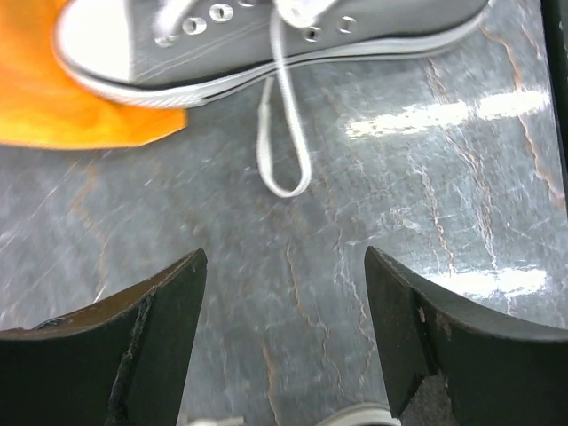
- Is the shoe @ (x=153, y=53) closer to the image's right edge than to its left edge?
- no
- If one arm comes in from the left edge of the photo and another from the right, which arm is nearer to the white toe cap @ (x=93, y=40), right or left?
- left
- Does the shoe come after or before the image centre in a right-to-left scan?
- after
